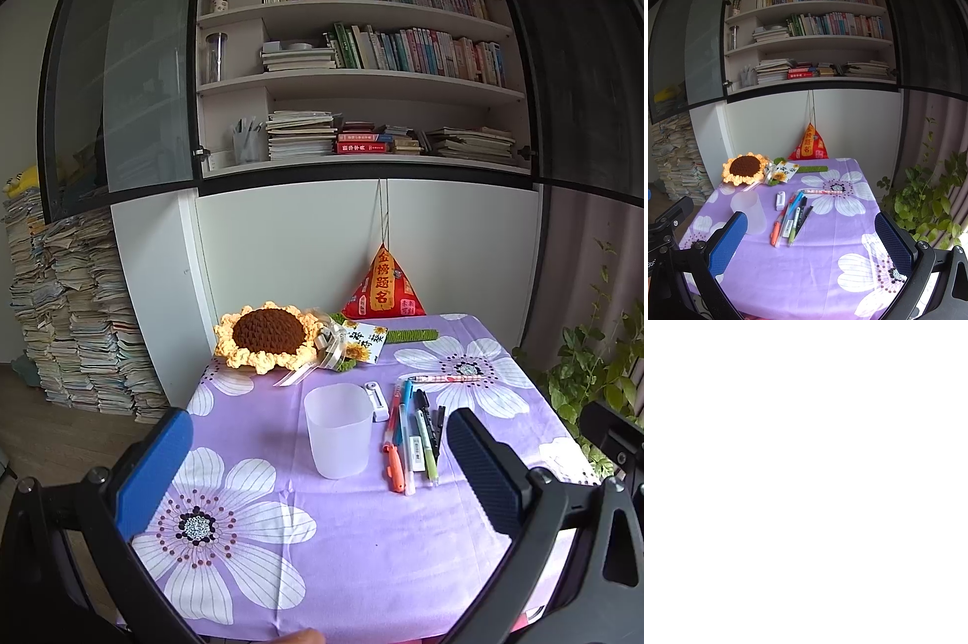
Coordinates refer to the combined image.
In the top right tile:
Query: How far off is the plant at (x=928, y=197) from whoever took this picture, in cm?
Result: About 48.4 cm
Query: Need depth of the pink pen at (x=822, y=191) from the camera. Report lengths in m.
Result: About 0.473 m
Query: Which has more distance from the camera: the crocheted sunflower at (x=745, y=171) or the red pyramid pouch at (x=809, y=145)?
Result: The red pyramid pouch
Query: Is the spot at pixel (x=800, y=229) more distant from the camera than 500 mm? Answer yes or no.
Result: No
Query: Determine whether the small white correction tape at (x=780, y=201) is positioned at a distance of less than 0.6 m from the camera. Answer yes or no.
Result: Yes
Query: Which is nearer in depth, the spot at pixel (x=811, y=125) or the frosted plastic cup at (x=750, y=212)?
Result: The frosted plastic cup at (x=750, y=212)
